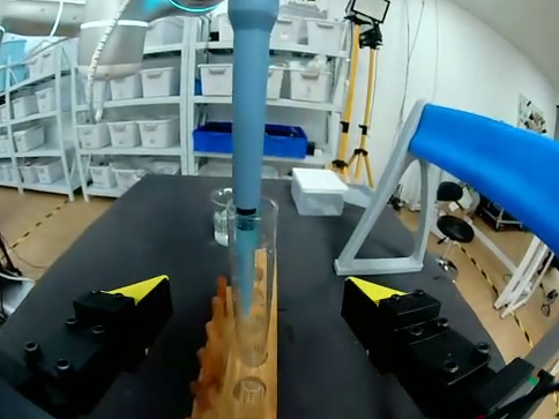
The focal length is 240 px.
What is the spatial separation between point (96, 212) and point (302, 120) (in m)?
2.121

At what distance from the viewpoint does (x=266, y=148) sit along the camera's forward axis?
169.5cm

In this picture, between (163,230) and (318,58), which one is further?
(318,58)

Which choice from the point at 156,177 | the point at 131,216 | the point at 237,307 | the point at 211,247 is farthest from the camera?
the point at 156,177

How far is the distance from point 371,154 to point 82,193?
3.149 meters

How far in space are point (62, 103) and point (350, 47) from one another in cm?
281.6

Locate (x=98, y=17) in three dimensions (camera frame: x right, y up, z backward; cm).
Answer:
(-21.1, 22.7, -15.9)

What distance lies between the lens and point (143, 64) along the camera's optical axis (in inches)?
69.92

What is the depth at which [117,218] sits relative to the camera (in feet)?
1.417

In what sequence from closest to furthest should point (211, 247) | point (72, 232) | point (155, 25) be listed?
point (211, 247), point (155, 25), point (72, 232)

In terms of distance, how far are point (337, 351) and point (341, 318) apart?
0.053 m

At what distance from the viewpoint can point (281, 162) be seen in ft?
7.473

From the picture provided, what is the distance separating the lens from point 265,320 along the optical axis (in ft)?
0.401

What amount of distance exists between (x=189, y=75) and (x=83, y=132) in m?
1.137

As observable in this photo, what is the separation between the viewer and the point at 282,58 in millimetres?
1800

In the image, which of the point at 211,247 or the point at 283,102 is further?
the point at 283,102

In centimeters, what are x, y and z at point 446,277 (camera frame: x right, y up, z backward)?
(30.3, -12.6, -35.3)

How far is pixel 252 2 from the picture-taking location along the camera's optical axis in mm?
59

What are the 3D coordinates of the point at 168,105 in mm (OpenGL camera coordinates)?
(-1068, 1002, -2029)

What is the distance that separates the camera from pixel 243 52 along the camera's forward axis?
64mm

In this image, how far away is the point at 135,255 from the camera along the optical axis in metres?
0.346

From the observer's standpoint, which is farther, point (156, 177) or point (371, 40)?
point (371, 40)

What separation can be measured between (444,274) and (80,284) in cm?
60.2
